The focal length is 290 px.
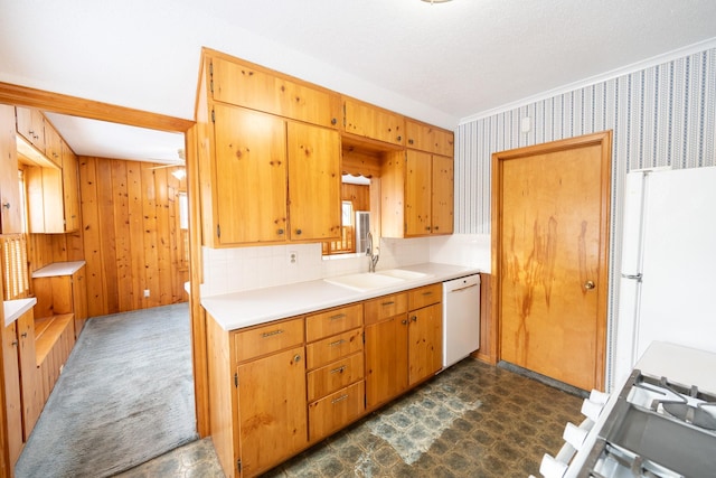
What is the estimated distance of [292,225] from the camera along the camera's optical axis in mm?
1941

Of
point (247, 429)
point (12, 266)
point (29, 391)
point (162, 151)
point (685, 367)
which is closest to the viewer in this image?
point (685, 367)

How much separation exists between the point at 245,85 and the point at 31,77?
1010 mm

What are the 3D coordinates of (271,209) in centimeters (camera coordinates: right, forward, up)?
(-56, 184, 19)

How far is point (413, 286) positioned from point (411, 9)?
1776 millimetres

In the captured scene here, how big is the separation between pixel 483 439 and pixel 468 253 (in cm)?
171

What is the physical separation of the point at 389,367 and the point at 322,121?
1.89 m

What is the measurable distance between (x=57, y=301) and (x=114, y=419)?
2.06 m

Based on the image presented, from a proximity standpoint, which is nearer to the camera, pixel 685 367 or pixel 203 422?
pixel 685 367

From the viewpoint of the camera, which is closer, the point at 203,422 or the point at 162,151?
the point at 203,422

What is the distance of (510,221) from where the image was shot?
2.80m

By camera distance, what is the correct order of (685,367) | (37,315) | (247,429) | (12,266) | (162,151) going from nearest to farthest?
(685,367)
(247,429)
(12,266)
(37,315)
(162,151)

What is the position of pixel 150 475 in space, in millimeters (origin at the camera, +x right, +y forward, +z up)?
(-1207, 1672, -1373)

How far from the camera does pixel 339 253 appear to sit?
3.14 metres

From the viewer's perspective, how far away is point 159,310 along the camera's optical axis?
15.5 feet

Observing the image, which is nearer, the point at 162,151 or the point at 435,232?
the point at 435,232

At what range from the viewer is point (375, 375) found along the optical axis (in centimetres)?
209

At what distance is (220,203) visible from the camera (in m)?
1.67

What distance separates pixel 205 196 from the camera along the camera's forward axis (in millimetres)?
1785

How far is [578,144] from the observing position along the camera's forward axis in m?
2.33

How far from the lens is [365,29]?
64.1 inches

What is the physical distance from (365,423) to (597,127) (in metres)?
2.82

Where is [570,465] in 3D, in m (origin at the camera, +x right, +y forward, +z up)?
(0.48, 0.65, -0.51)
